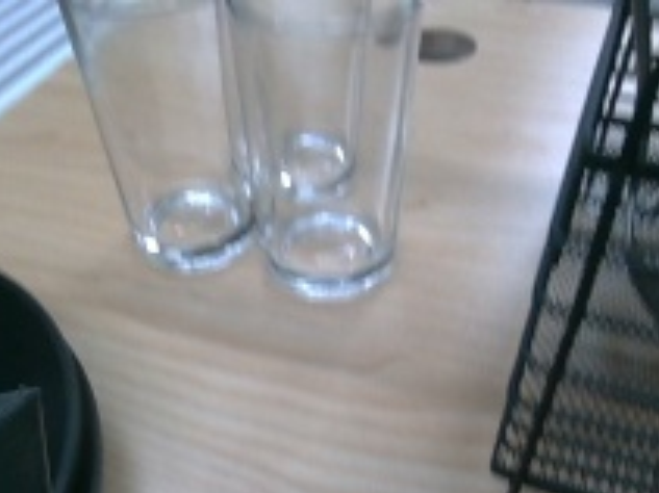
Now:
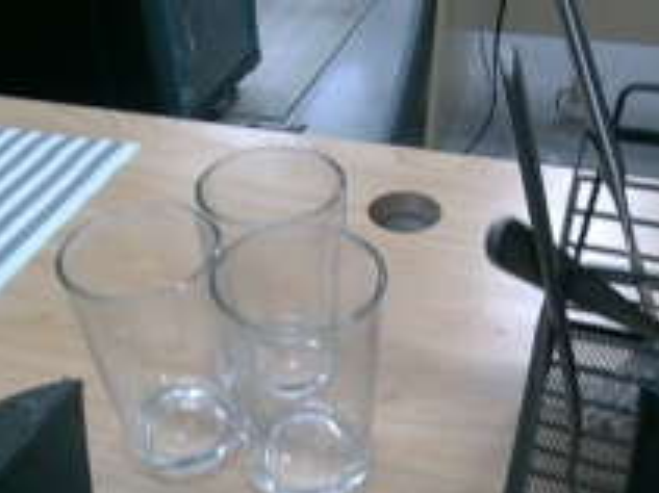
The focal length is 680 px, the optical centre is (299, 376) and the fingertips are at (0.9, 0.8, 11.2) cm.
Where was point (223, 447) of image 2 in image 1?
[235, 246]
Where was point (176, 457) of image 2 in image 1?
[184, 254]
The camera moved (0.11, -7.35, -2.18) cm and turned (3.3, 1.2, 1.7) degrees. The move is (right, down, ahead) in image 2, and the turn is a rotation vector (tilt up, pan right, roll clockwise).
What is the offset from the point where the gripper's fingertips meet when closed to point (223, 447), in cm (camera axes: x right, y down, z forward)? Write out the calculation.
In image 1: (235, 246)
Lens distortion: small
Corrected for the turn = (235, 246) rotated by (-3.3, -1.2, -1.7) degrees = (218, 288)
Shift in y = 288 - 447 = -159 px
Pixels from centre = 288 - 376 = -88 px
Depth = (focal length * move down - pixels from centre * move ahead) / shift = (680 * (-7.35) - (-88) * (-2.18)) / (-159) = (-4998 - 191.84) / (-159) = -5189.84 / (-159) = 32.6 cm
Right of the camera = (x - centre x) * depth / focal length = (223 - 299) * 32.6 / 680 = -3.6 cm
Down from the camera = (y - centre y) * depth / focal length = (447 - 376) * 32.6 / 680 = 3.4 cm
From the fingertips = (right, down, depth) - fingertips = (-3.6, 3.4, 32.6) - (0.9, 0.8, 11.2) = (-4.5, 2.6, 21.4) cm
Would the fingertips close on that exact spot? no
